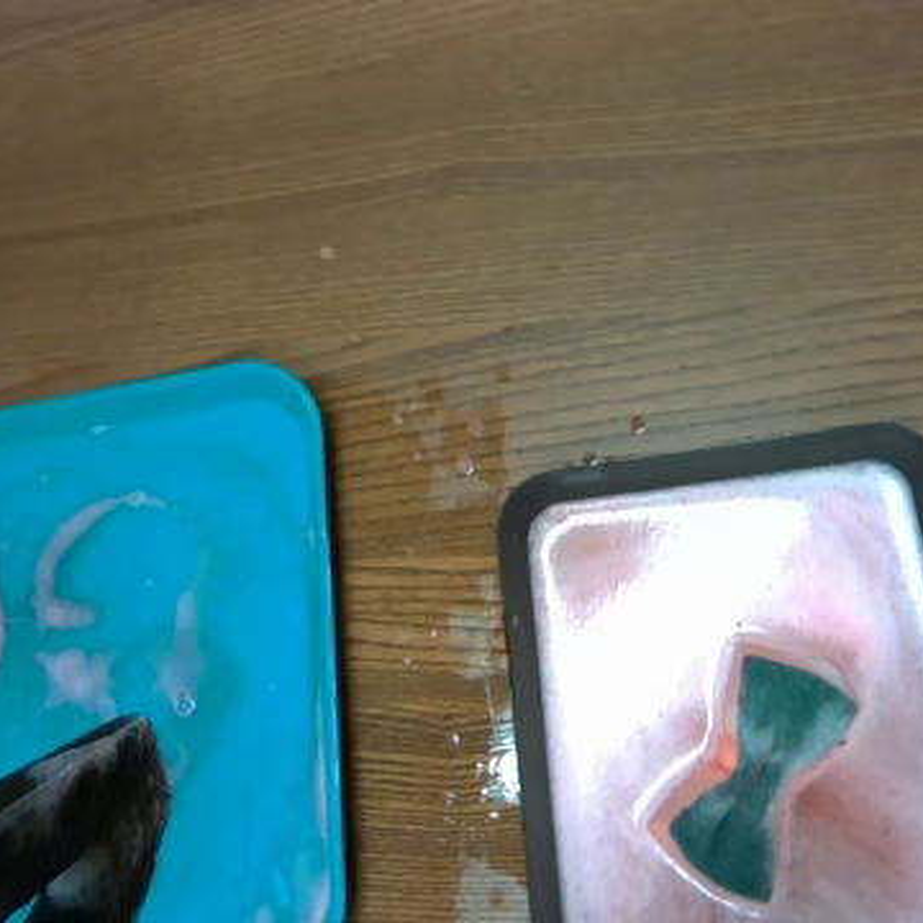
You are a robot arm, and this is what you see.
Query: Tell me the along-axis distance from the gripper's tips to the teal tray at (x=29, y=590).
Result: 290 millimetres
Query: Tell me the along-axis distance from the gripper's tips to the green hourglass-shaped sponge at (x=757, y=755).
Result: 194 millimetres
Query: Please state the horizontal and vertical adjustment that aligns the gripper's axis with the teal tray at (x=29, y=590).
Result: 279 millimetres left, then 171 millimetres down
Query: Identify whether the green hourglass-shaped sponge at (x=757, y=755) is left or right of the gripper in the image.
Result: Right
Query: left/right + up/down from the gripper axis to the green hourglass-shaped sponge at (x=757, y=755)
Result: 82 millimetres right, then 187 millimetres down
